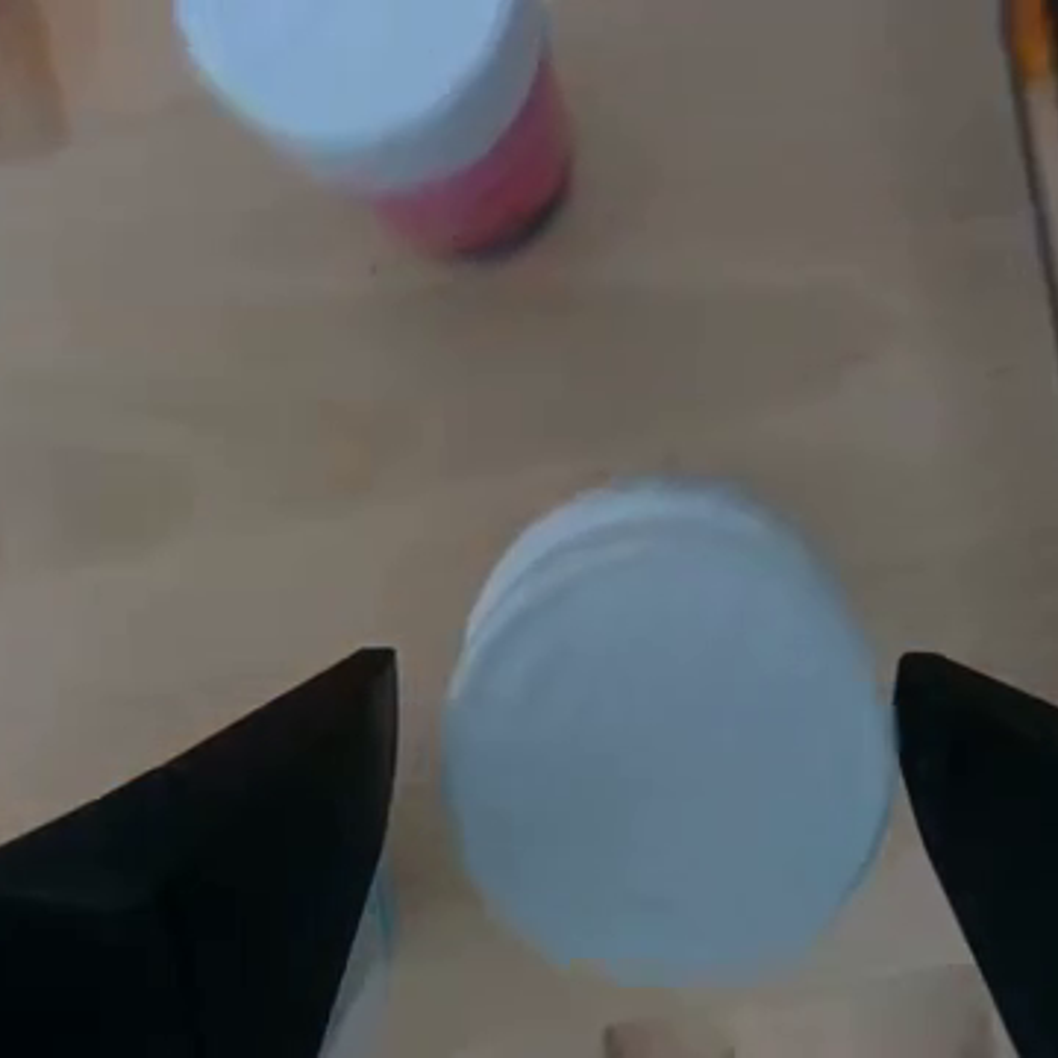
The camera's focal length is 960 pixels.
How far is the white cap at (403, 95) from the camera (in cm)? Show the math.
Actual size ≈ 3.5 cm
Edge pixels: (218, 95), (527, 95)
Apparent size = 527 - 218 = 309 px
Depth = focal length × actual size / apparent size = 960 × 3.5 / 309 = 10.9 cm
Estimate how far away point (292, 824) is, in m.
0.074
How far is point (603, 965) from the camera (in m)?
0.093
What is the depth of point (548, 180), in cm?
16.1
